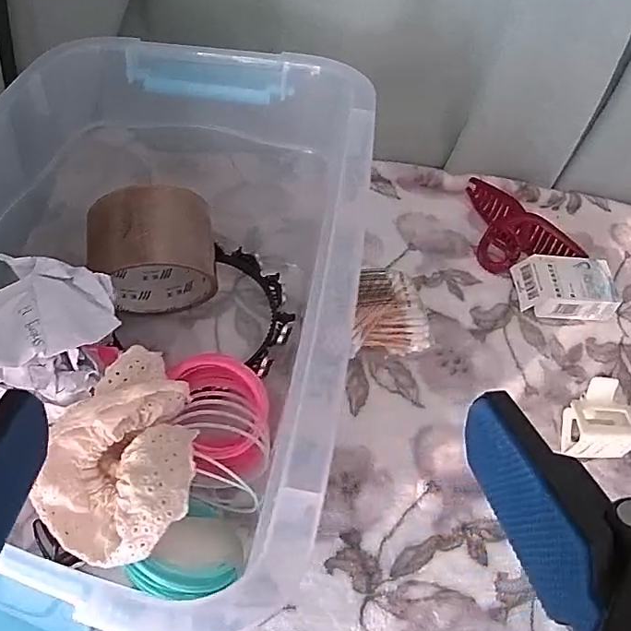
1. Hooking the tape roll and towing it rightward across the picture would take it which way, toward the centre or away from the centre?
toward the centre
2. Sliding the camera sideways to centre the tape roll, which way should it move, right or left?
left
